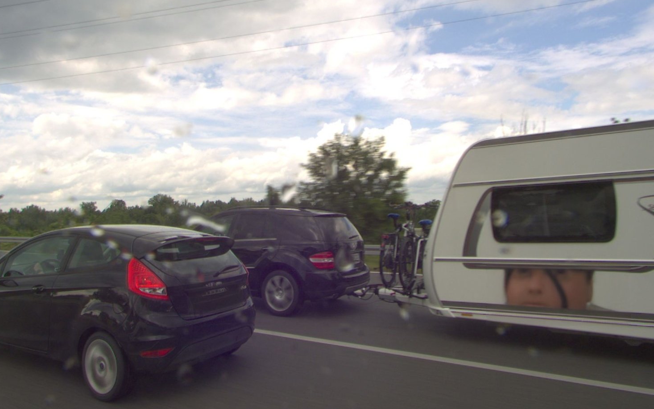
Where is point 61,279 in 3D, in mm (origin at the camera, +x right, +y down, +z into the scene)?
(-2495, 672, 3898)

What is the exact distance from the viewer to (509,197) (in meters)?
5.29

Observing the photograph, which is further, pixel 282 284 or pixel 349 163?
pixel 349 163

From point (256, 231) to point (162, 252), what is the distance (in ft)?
2.88

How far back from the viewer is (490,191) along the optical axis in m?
5.37

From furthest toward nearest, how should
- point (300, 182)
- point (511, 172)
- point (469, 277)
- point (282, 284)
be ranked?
point (300, 182), point (469, 277), point (511, 172), point (282, 284)

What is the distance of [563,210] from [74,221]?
1442 inches

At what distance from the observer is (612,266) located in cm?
490

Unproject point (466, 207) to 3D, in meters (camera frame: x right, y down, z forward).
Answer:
(2.07, 0.04, 6.78)

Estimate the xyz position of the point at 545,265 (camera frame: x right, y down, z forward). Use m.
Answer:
(2.46, 0.67, 5.18)

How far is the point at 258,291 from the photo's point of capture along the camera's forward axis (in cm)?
308

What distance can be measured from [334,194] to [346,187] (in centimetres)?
234

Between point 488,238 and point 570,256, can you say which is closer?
point 570,256

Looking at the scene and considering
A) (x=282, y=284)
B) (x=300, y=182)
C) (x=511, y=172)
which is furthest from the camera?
(x=300, y=182)

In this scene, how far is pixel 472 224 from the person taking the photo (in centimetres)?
674

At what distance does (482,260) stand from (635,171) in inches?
76.6

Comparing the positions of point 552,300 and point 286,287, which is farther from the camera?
point 552,300

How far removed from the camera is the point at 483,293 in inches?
230

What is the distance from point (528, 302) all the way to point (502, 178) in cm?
140

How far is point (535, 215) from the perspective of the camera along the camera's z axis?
5.28 meters

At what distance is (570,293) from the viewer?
507 cm

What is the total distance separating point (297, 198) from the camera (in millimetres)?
19845

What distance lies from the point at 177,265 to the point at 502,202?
374 cm
